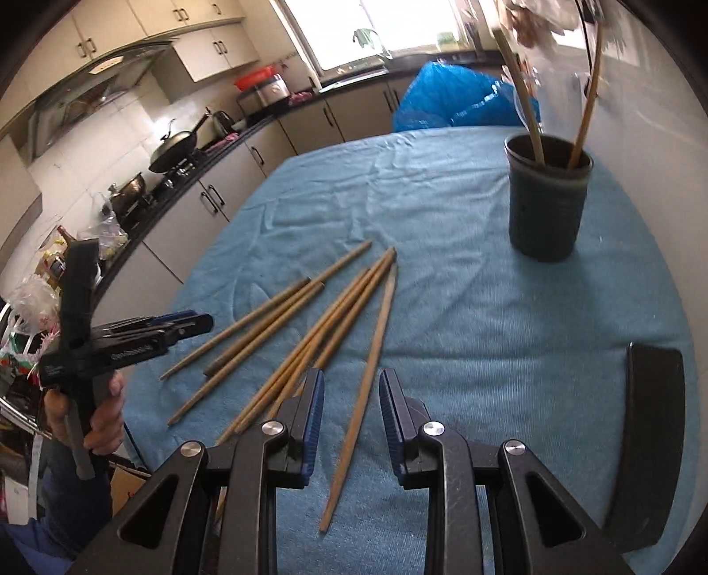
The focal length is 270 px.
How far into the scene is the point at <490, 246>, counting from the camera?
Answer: 238 mm.
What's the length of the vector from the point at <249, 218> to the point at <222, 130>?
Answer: 1588 mm.
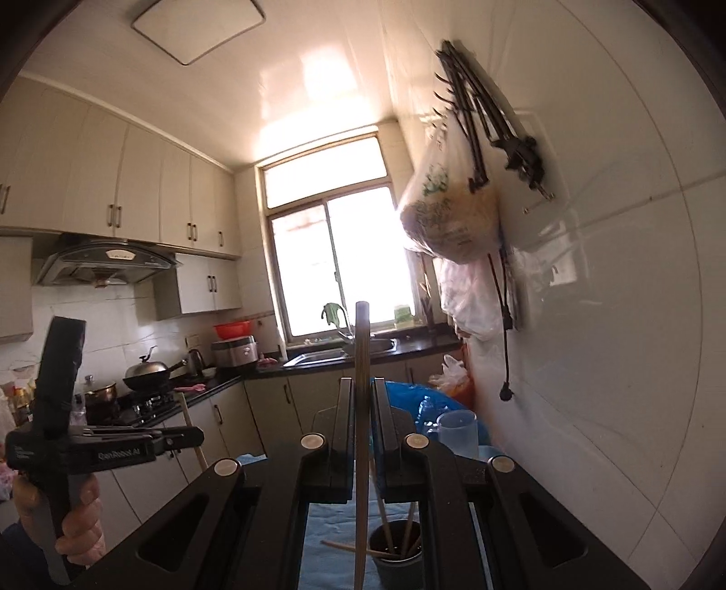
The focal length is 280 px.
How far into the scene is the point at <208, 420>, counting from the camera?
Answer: 1336 mm.
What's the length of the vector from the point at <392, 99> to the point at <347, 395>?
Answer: 2324 mm.
